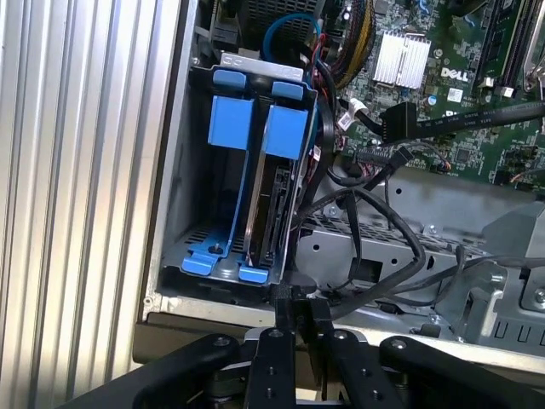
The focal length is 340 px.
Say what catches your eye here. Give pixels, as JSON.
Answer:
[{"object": "black disk wire connector", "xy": [287, 295]}]

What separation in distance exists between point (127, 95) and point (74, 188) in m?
0.108

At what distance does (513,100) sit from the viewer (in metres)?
0.315

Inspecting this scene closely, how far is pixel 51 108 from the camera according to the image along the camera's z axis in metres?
0.324

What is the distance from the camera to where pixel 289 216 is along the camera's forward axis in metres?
0.196

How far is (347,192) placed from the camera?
0.272 meters

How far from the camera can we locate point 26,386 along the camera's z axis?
362 millimetres

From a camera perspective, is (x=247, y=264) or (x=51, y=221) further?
(x=51, y=221)

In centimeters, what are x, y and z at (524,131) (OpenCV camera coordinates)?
(24.3, -7.4, 32.1)

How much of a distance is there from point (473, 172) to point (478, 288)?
156mm

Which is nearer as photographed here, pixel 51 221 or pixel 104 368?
pixel 104 368

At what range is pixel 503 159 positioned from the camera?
32.6cm

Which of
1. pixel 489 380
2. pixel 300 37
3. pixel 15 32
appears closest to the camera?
pixel 489 380

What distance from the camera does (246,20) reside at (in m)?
0.236

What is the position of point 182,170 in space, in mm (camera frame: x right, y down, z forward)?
(-56, -23, 208)

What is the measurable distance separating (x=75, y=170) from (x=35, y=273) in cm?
11.6

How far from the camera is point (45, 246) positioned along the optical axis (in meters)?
0.343

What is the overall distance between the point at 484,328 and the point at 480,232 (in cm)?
18.1
